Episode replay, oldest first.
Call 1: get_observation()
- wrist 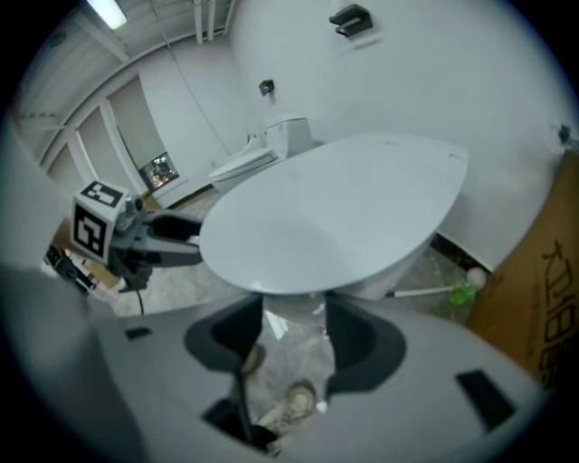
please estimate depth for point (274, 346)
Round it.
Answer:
approx. 41 centimeters
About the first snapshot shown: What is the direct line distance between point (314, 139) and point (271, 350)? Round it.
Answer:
approx. 136 centimeters
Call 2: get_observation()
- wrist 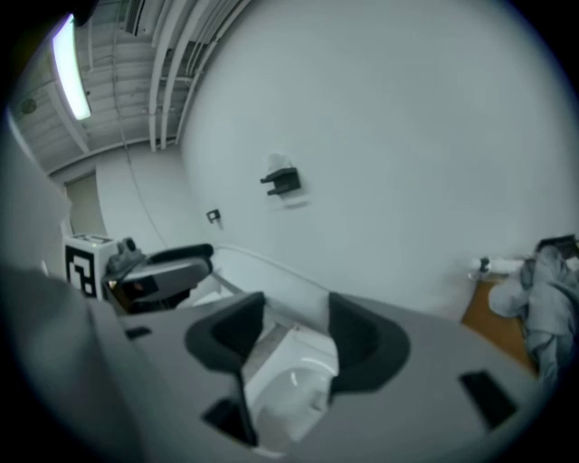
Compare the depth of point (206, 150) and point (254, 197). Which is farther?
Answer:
point (206, 150)
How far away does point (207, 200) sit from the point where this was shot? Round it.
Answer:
approx. 155 centimeters
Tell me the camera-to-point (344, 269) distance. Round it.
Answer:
approx. 63 centimeters
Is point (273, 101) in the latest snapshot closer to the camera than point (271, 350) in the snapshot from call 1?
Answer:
nope
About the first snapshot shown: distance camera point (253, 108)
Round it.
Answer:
approx. 172 centimeters
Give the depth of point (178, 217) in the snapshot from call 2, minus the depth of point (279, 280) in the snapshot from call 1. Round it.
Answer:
184 centimeters
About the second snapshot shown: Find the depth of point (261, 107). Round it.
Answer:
approx. 58 centimeters
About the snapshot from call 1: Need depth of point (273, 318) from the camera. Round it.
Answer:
approx. 49 centimeters
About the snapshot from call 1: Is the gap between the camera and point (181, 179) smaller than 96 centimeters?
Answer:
nope
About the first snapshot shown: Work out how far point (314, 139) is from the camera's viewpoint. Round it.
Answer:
approx. 101 centimeters
